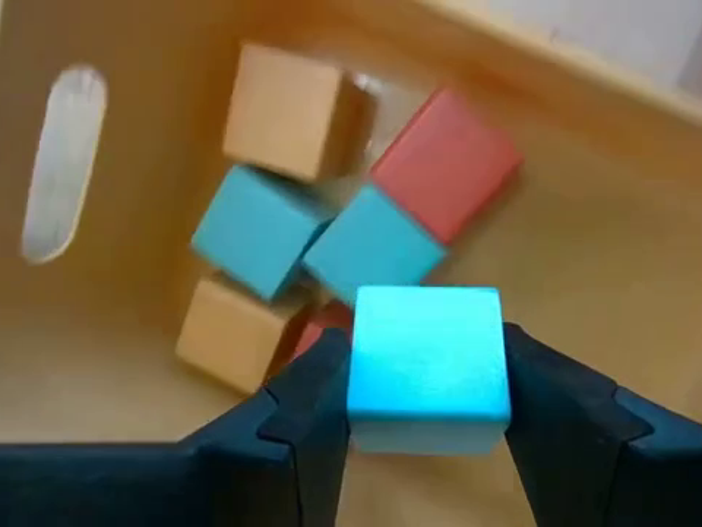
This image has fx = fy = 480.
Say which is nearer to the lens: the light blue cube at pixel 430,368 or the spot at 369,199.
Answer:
the light blue cube at pixel 430,368
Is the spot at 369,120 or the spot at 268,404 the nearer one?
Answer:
the spot at 268,404
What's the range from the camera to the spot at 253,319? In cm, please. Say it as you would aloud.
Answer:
fifteen centimetres
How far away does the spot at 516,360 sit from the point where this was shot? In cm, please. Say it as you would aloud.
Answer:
nine centimetres
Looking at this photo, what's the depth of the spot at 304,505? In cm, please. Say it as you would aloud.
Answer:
six centimetres
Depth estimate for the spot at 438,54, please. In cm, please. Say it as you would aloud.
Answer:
fourteen centimetres
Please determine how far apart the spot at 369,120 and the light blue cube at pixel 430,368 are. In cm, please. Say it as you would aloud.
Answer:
nine centimetres
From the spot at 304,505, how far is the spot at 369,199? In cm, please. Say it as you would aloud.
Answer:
nine centimetres
